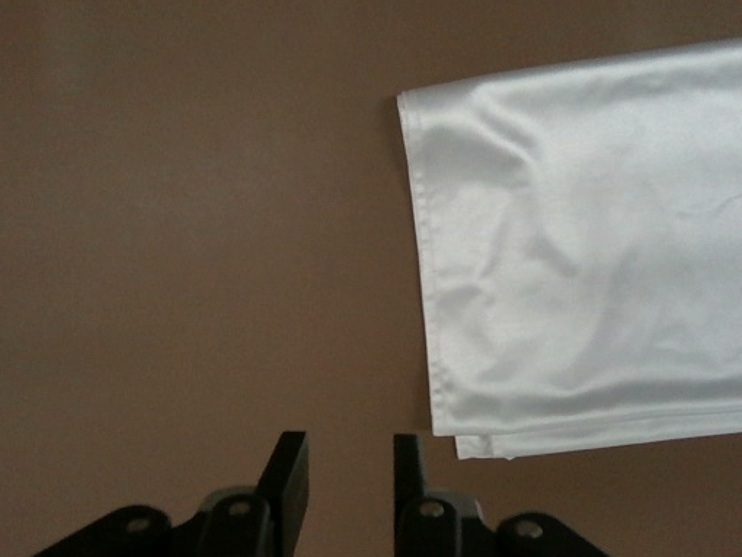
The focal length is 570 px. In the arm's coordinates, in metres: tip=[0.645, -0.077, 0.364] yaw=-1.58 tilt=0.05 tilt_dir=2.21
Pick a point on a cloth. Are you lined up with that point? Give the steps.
Cloth: pixel (630, 218)
Where the gripper would land: (389, 289)
Error right in the image ≈ 0.218 m
Error up in the image ≈ 0.063 m
Image right, in the arm's axes = (cos(yaw), sin(yaw)) = (cos(-1.58), sin(-1.58)) = (-0.009, -1.000)
Image up, in the arm's axes = (-sin(yaw), cos(yaw)) = (1.000, -0.009)
Move = error right × image right + error up × image up = 0.218 × (-0.009, -1.000) + 0.063 × (1.000, -0.009) = (0.061, -0.219) m
Target = tip + move = (0.645, -0.077) + (0.061, -0.219) = (0.706, -0.296) m
Length of the move = √(0.061² + (-0.219)²) = 0.227 m
Lined up (within 0.02 m)? 0.227 ≥ 0.02, so no
